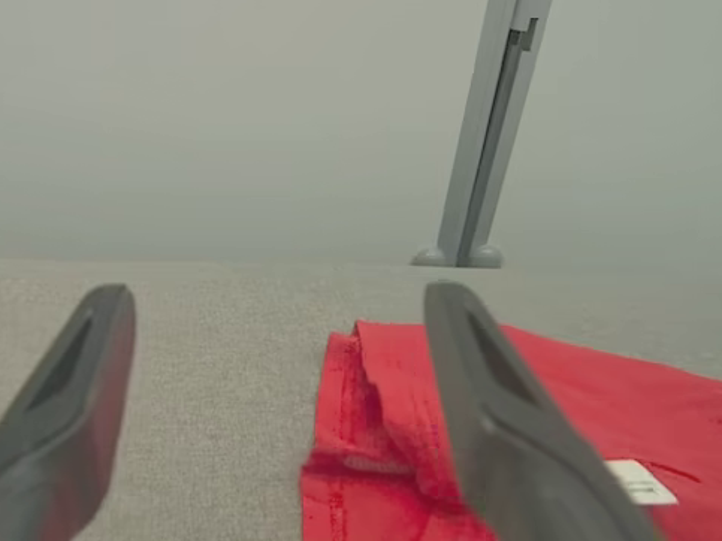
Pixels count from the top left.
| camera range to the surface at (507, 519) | 3 inches |
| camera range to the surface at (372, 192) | 32 inches |
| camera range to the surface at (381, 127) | 30 inches |
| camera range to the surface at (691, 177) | 35 inches |
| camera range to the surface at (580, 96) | 32 inches |
